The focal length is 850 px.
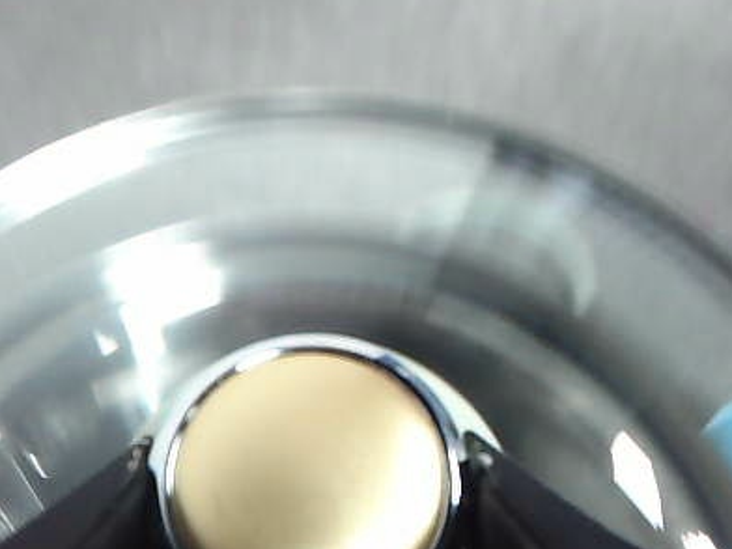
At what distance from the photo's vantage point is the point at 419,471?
0.108 meters

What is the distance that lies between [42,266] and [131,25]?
16.94 inches

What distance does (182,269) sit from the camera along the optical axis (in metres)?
0.196

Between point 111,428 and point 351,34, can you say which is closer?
point 111,428

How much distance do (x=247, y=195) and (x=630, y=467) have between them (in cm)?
10.7

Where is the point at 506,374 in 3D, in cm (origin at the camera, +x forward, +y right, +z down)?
(19.5, 3.2, 2.3)

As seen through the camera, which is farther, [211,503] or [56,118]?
[56,118]

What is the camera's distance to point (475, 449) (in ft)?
0.403

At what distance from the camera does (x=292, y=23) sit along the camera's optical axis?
577 mm

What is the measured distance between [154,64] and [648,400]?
0.442 metres

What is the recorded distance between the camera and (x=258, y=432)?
110mm

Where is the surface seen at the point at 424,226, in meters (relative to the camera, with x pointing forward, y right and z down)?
(0.203, 0.014, -0.011)

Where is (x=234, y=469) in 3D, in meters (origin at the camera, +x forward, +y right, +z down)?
(0.107, -0.017, 0.025)

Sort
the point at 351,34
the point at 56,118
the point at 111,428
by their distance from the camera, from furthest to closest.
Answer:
1. the point at 351,34
2. the point at 56,118
3. the point at 111,428

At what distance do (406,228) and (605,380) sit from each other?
0.057 meters

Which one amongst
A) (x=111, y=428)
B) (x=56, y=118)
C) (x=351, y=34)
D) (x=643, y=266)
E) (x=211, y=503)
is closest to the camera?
(x=211, y=503)

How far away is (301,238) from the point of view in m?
0.201

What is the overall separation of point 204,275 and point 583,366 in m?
0.089

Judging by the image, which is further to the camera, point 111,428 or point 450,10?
point 450,10

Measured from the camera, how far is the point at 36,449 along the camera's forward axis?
0.178 meters

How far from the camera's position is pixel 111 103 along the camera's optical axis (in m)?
0.526

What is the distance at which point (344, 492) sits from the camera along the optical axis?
10.6cm

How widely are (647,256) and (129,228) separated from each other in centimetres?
15.2
